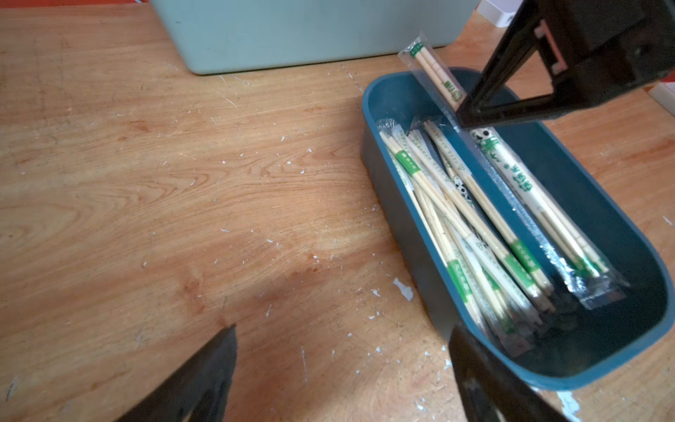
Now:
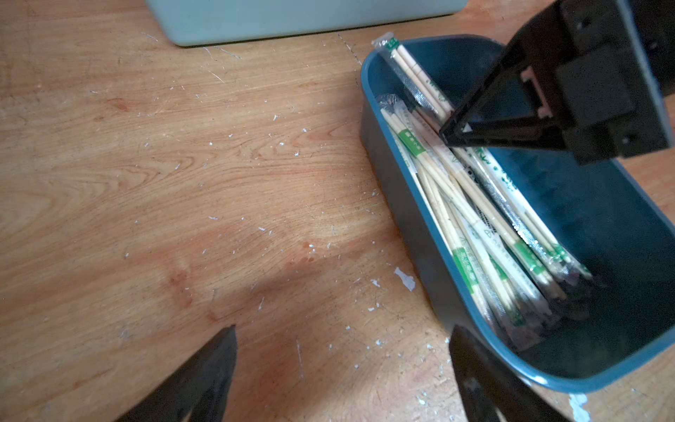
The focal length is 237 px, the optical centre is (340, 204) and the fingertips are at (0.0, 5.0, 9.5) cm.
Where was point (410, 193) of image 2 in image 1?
[407, 208]
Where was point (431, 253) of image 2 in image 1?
[427, 264]
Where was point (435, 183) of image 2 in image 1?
[430, 200]
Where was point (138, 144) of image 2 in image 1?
[157, 162]
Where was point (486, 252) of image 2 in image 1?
[478, 264]
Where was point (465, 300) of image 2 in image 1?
[459, 308]
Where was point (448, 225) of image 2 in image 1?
[443, 239]
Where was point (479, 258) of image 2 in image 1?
[472, 269]
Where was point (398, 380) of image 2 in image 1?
[398, 386]
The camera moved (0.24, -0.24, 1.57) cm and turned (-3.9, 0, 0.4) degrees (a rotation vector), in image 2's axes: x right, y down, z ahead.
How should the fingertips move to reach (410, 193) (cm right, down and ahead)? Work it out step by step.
Match in image 1: (407, 208)
Lens distortion: small
Without the rotation = (407, 208) rotated by (3.9, 0, -0.4) degrees = (407, 191)
Disparity in x = 407 - 410 = -3 px, too small to triangulate
Depth ≈ 15.1 cm
Right of the camera = (x - centre x) × depth / focal length = (410 - 340) × 15.1 / 237 = 4.5 cm
Down from the camera = (y - centre y) × depth / focal length = (193 - 204) × 15.1 / 237 = -0.7 cm
Offset = (right, down, depth) - fingertips = (4.5, -0.7, 15.1) - (0.0, 5.0, 9.5) = (4.5, -5.7, 5.6) cm
Would closing now pinch that exact spot? no
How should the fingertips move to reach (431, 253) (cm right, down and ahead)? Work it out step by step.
Match in image 1: (427, 264)
Lens distortion: small
Without the rotation = (427, 264) rotated by (3.9, 0, -0.4) degrees = (426, 247)
Disparity in y = 247 - 253 = -6 px, too small to triangulate
Depth ≈ 14.7 cm
Right of the camera ≈ 5.7 cm
Down from the camera ≈ 2.8 cm
Offset = (right, down, depth) - fingertips = (5.7, 2.8, 14.7) - (0.0, 5.0, 9.5) = (5.7, -2.2, 5.2) cm
Would closing now pinch that exact spot? no
